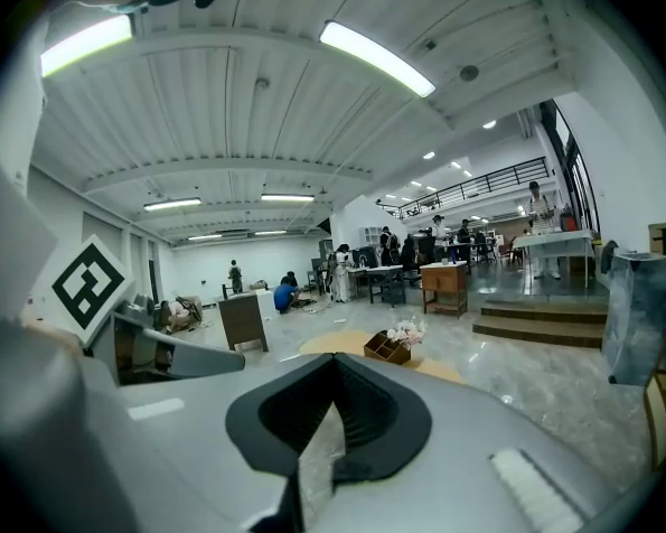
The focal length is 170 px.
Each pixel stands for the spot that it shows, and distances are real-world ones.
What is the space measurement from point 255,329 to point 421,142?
361.9 cm

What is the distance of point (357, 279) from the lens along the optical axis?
431.2 centimetres

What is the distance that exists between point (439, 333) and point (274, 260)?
4937 mm

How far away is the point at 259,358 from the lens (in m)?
1.79

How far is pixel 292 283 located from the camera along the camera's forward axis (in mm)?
4439

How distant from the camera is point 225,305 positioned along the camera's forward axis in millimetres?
1753

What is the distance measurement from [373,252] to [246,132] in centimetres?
377.8

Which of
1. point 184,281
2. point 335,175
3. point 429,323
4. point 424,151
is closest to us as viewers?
point 429,323

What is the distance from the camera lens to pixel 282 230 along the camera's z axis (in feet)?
17.63

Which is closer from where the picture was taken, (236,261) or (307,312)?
(307,312)

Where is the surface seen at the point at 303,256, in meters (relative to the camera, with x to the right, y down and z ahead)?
(-0.976, -0.322, 5.623)

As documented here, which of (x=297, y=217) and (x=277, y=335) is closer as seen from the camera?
(x=277, y=335)

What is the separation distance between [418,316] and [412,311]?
0.733 feet

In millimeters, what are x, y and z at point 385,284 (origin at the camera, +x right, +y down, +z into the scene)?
(1089, 381, 3395)

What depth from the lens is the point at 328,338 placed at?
1166mm

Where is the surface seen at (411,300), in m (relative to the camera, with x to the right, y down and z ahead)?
(1.483, 0.643, 2.994)

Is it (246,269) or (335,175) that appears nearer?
(335,175)

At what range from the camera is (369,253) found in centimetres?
443.9

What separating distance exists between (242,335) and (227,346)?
30.79 inches

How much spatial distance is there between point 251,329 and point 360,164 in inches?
130.86

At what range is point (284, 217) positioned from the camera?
5301 mm

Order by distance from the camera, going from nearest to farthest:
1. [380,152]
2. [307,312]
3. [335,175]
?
[380,152], [335,175], [307,312]

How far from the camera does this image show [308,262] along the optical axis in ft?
18.56
